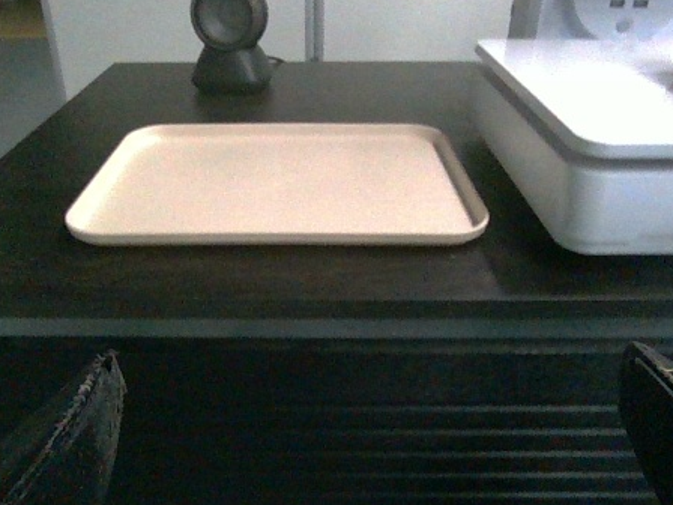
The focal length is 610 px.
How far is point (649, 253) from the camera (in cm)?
36.4
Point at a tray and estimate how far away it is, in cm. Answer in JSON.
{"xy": [367, 184], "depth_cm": 49.6}
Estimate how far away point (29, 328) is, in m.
0.376
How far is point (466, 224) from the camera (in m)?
0.433
